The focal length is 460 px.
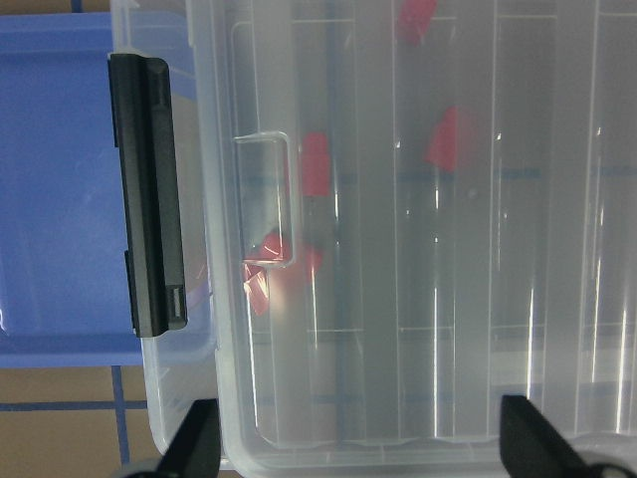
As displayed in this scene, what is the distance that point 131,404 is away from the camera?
499 millimetres

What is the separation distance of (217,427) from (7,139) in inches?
17.33

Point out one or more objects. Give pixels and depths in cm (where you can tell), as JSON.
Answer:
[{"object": "blocks", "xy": [314, 164]}, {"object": "latch", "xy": [148, 199], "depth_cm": 29.3}]

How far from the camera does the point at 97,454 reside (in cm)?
51.0

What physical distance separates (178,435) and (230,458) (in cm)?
23.1

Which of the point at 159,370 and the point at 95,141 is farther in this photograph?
the point at 95,141

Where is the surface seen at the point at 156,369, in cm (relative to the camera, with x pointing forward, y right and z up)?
(31.7, -11.3, -8.9)

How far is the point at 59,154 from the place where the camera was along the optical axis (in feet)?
1.48

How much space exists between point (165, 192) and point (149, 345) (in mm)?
104

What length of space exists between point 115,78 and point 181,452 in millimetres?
239

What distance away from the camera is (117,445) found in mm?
508

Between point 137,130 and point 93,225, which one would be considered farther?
point 93,225

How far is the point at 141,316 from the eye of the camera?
11.95 inches

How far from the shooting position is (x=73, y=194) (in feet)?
1.50

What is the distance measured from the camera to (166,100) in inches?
11.48

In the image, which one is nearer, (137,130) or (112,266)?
(137,130)

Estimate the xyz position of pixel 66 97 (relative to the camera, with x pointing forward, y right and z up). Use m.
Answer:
(0.443, -0.245, 0.138)

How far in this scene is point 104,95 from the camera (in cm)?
44.2
